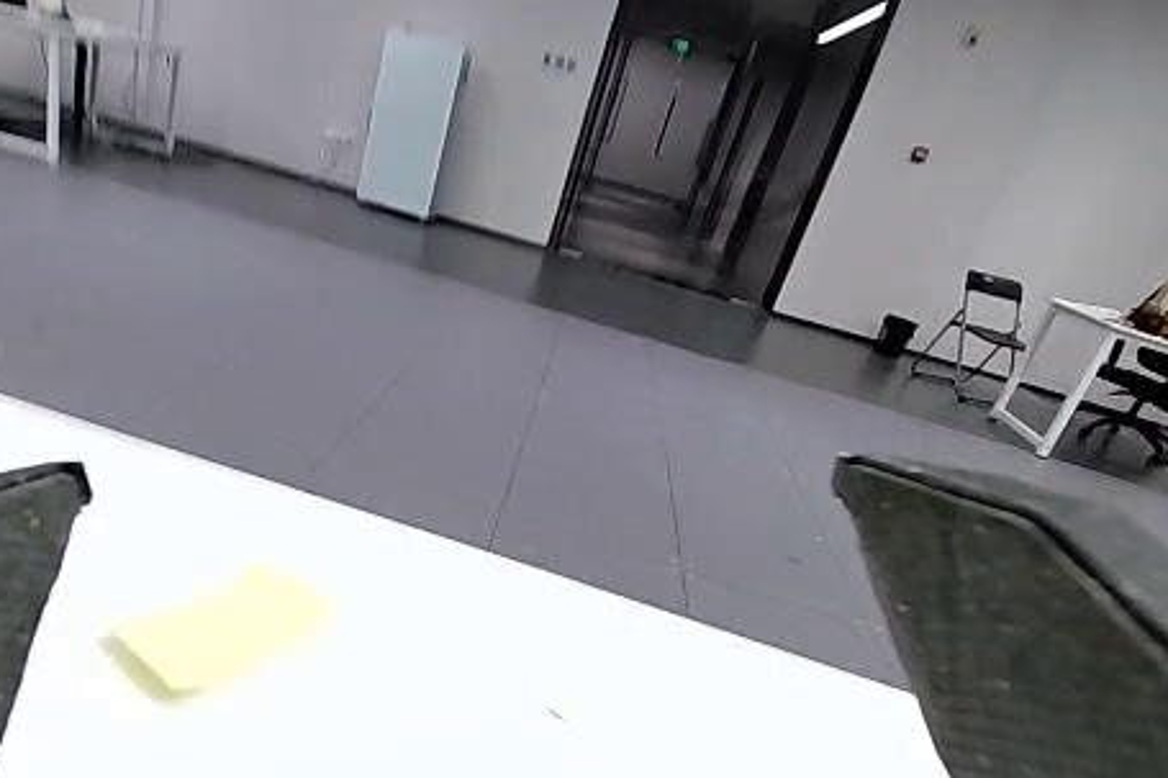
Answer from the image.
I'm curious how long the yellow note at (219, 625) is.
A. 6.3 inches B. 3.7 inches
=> B.
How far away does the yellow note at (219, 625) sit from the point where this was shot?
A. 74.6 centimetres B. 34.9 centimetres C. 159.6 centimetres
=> B.
